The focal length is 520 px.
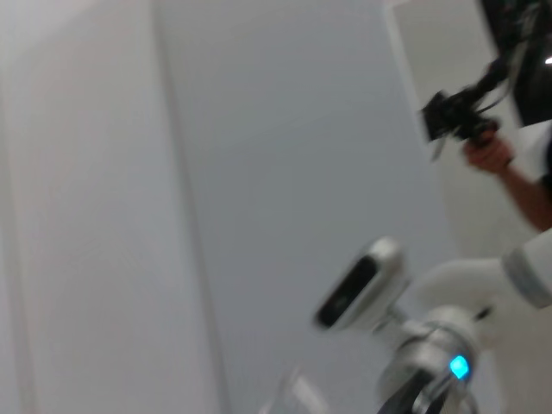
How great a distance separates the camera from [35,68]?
574mm

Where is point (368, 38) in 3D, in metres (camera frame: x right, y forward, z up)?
(0.135, 0.725, 0.235)

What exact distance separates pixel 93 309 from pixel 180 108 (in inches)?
13.81

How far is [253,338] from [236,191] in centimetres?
21.0

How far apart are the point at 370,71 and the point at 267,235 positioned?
10.58 inches

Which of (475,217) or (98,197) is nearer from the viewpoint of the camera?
(98,197)

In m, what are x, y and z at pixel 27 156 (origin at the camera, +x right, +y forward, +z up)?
(-0.244, 0.532, 0.053)

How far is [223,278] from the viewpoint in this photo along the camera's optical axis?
75.8 centimetres

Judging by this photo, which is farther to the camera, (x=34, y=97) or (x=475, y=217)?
(x=475, y=217)

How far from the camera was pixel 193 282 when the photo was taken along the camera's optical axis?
73.2 centimetres

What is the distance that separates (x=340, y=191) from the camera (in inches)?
28.61

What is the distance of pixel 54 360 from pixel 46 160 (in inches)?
7.97

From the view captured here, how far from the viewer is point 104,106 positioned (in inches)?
25.90

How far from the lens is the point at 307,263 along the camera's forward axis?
28.70 inches

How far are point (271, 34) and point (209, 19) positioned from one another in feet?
0.326

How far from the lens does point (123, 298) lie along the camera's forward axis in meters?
0.605

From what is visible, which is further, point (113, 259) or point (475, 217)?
point (475, 217)

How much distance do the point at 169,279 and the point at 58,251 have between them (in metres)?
0.181

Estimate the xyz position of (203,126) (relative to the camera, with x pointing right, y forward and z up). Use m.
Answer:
(-0.101, 0.788, 0.125)

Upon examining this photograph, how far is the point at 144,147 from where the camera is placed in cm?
71.0

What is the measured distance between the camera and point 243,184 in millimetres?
763
